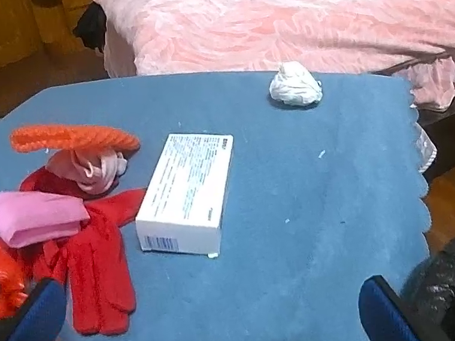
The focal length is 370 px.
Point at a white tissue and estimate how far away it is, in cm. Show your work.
Location: (293, 87)
Edge pixels: (270, 83), (319, 83)
Span in the image = 319 - 270 = 49 px
Physical span: about 5.3 cm
Distance from the camera = focal length * physical span / span in the image = 370 * 5.3 / 49 = 40.0 cm
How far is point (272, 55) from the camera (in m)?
0.637
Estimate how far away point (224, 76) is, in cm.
48.6
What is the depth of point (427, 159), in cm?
47.3
